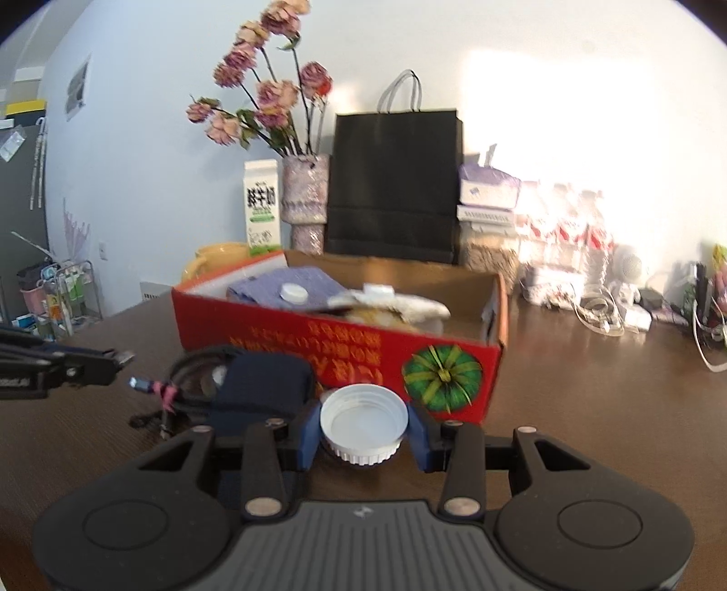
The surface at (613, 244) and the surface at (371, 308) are 547 mm apart.
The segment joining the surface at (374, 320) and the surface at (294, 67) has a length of 748 mm.
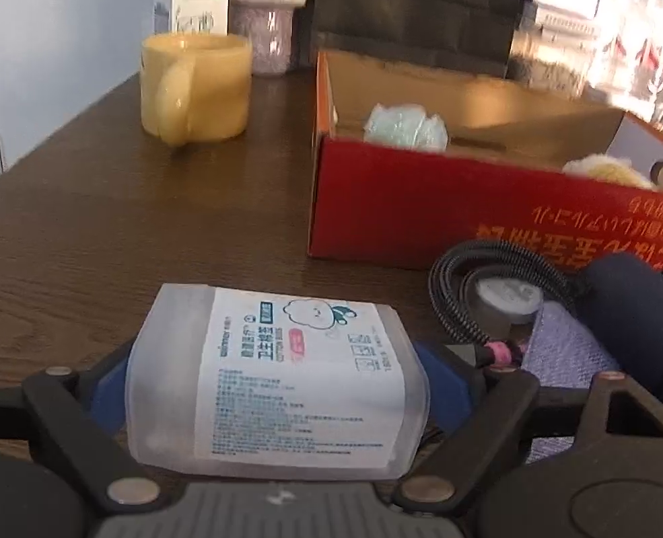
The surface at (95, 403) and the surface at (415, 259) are 198 mm apart.
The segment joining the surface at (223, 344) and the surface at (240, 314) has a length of 12 mm.
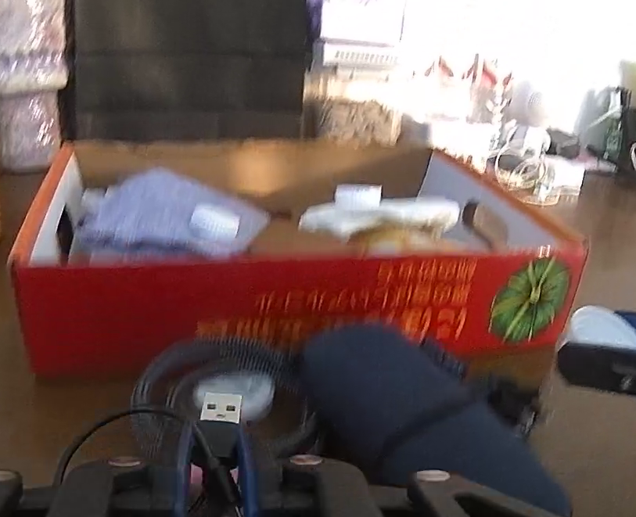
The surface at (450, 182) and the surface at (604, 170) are 491 mm apart.
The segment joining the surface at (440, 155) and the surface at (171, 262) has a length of 321 mm.
